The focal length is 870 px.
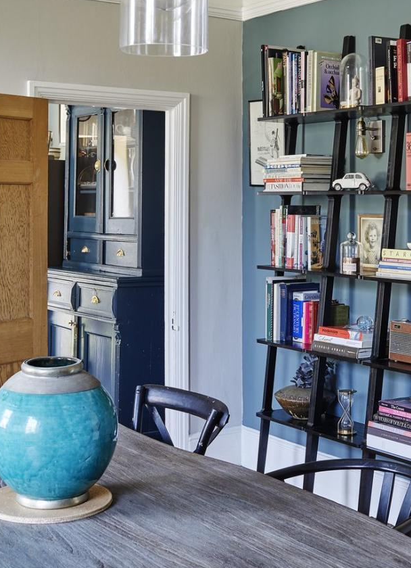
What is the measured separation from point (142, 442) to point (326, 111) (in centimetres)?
212

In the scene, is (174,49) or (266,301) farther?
(266,301)

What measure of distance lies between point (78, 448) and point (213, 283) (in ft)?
10.6

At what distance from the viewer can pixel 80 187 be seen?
6.22 metres

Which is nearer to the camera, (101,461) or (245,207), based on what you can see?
(101,461)

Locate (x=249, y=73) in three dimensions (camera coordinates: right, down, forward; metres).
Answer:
(0.26, -1.23, 5.03)

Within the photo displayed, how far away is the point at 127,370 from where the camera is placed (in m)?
5.46

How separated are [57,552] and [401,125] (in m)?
2.73

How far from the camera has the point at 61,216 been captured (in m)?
6.53

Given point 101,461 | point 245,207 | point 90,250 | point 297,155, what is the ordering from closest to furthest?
point 101,461, point 297,155, point 245,207, point 90,250

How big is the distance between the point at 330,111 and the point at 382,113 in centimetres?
25

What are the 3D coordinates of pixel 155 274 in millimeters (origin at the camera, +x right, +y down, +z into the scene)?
(-319, -59, 5508)

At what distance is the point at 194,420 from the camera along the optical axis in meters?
5.04

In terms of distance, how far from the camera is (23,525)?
1891mm

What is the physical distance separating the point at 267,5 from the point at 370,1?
0.82 metres

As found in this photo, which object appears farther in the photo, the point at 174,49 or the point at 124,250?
the point at 124,250

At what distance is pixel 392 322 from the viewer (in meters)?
3.86

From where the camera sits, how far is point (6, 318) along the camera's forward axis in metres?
4.11

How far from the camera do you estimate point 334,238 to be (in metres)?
4.21

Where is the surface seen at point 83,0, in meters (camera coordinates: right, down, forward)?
(-0.64, -1.48, 4.50)

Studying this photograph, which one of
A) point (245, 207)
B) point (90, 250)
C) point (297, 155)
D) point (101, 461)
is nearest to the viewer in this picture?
point (101, 461)

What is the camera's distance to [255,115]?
4950 mm

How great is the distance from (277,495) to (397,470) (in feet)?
1.09
